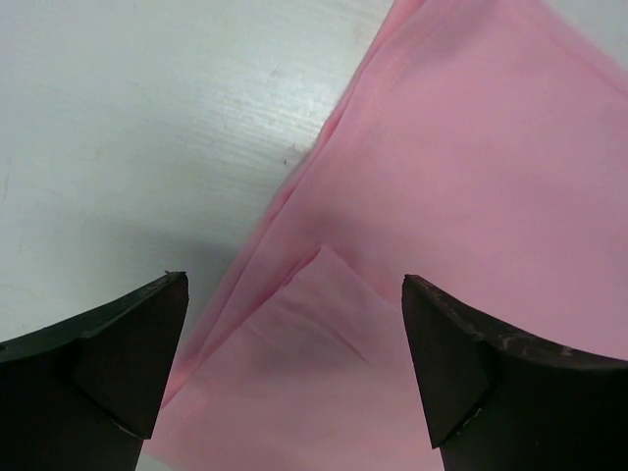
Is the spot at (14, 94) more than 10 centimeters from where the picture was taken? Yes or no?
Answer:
Yes.
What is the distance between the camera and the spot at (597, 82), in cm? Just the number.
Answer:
18.8
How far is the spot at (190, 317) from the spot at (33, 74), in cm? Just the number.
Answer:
14.0
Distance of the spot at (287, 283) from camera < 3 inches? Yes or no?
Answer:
No.
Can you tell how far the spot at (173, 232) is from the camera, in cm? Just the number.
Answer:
19.7
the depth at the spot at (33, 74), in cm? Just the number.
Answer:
18.0
